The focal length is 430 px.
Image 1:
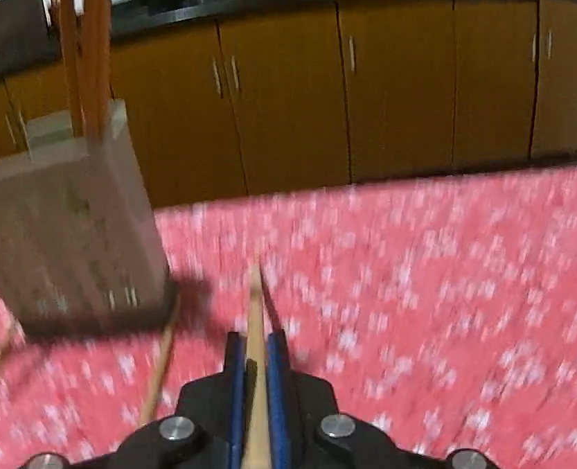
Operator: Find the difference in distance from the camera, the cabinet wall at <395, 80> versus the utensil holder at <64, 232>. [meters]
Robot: Compared with the utensil holder at <64, 232>, the cabinet wall at <395, 80> is farther from the lens by 1.12 metres.
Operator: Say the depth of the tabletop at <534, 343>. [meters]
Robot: The camera depth at the tabletop at <534, 343> is 0.24 metres.
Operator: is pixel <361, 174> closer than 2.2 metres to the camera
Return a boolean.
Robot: true
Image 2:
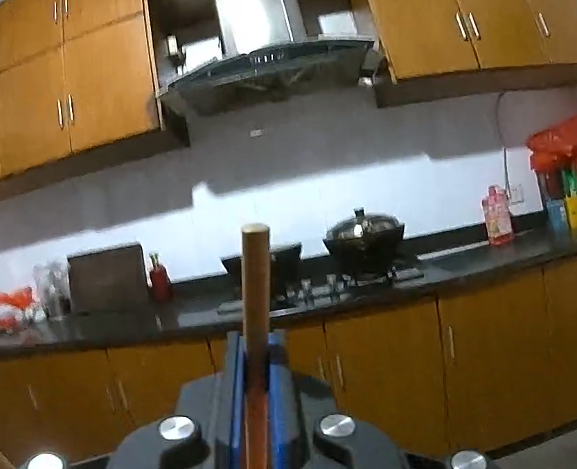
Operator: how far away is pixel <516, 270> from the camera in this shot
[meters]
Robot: Relative to the camera, pixel <516, 270> sits at a depth of 1.30 metres.
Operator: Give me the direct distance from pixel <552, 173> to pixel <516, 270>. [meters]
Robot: The actual distance between pixel <552, 173> and pixel <516, 270> is close to 0.74 metres.
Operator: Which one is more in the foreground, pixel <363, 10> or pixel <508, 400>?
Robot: Of pixel <363, 10> and pixel <508, 400>, the one in front from the camera's view is pixel <508, 400>.
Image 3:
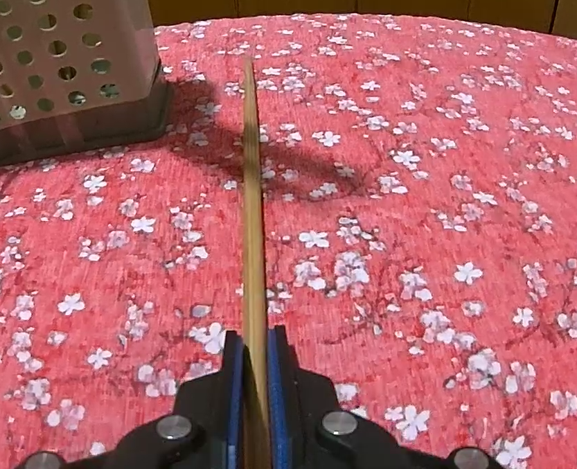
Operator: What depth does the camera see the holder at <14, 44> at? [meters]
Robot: The distance between the camera and the holder at <14, 44> comes out to 0.15 metres.
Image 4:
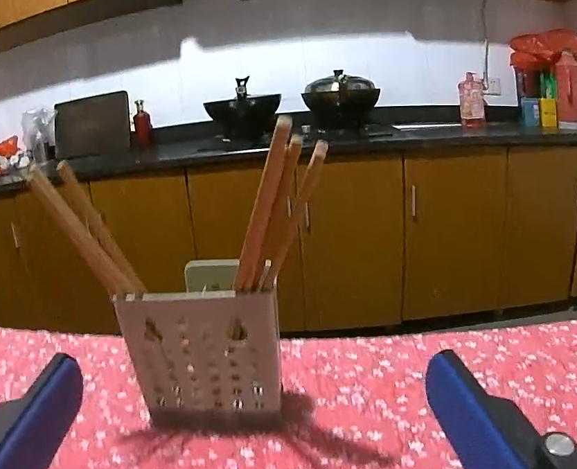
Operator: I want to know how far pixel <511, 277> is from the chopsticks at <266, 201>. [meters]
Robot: The straight-line distance between pixel <511, 277> and the chopsticks at <266, 201> is 1.60 metres.
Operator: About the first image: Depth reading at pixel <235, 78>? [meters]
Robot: Seen from the camera, pixel <235, 78> lies at a depth of 1.29 metres.
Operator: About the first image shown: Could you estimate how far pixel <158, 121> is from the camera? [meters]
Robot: Pixel <158, 121> appears at a camera distance of 1.33 metres.
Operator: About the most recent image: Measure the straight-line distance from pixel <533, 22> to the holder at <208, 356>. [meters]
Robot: Pixel <533, 22> and the holder at <208, 356> sit about 2.32 metres from each other.
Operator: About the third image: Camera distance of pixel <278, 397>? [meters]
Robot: The distance from the camera to pixel <278, 397> is 0.09 metres.
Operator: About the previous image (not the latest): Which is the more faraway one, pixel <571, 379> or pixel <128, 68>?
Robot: Comparing pixel <128, 68> and pixel <571, 379>, the more distant object is pixel <128, 68>.
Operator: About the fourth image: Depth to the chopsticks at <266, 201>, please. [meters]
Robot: The distance from the camera to the chopsticks at <266, 201> is 0.26 metres.
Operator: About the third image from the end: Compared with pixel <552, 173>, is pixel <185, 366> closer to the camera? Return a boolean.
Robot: true
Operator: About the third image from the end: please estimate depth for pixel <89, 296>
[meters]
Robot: Measured from the camera, pixel <89, 296> is 1.88 metres away.
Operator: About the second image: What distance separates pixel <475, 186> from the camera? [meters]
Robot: Relative to the camera, pixel <475, 186> sits at a depth of 1.85 metres.
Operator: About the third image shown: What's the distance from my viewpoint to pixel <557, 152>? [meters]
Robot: The picture puts pixel <557, 152> at a depth of 0.19 metres.
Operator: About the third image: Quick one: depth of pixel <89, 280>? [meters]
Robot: The picture puts pixel <89, 280> at a depth of 0.15 metres.
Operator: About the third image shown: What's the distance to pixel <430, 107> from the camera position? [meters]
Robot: The estimated depth of pixel <430, 107> from the camera is 0.22 metres.
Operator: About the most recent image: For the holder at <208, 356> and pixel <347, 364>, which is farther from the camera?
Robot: For the holder at <208, 356> versus pixel <347, 364>, the deeper object is pixel <347, 364>.
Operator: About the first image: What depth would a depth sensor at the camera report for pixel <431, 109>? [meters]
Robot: From the lens, pixel <431, 109> is about 1.43 metres away.
